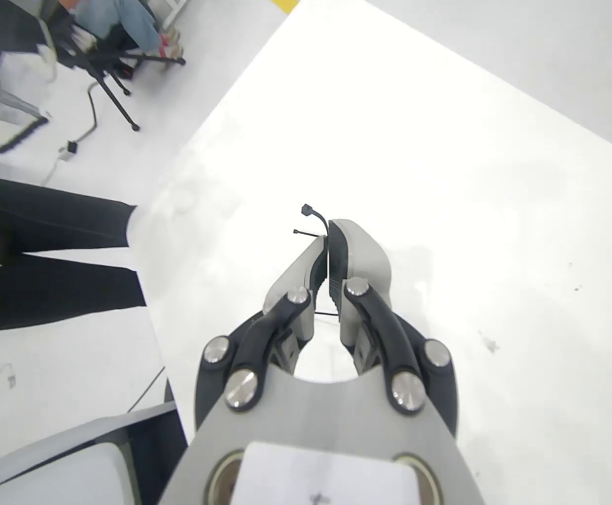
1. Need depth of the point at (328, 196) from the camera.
About 27.1 cm from the camera.
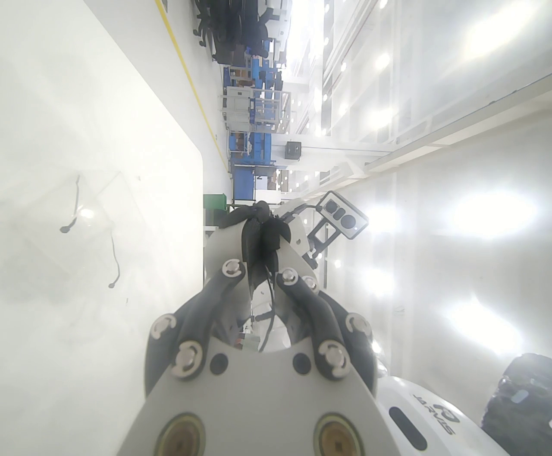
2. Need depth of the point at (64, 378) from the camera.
About 20.7 cm from the camera.
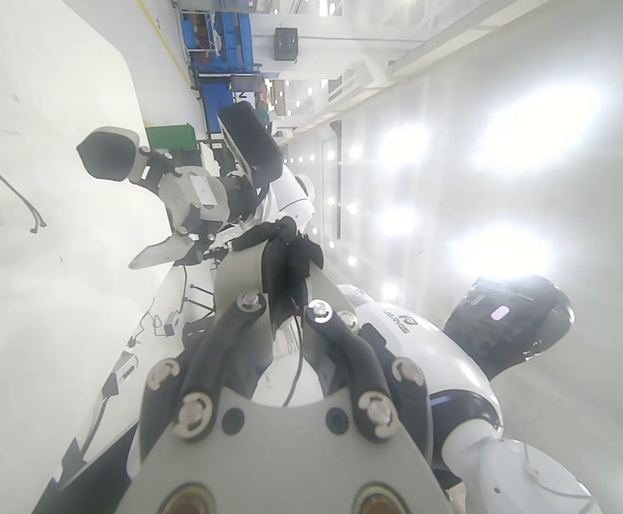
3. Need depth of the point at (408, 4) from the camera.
About 353.5 cm from the camera.
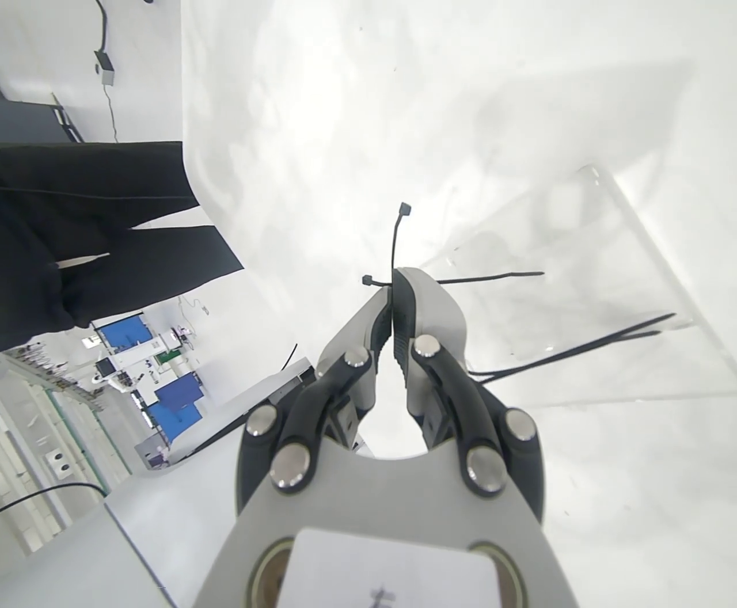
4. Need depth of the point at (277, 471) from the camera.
About 5.4 cm from the camera.
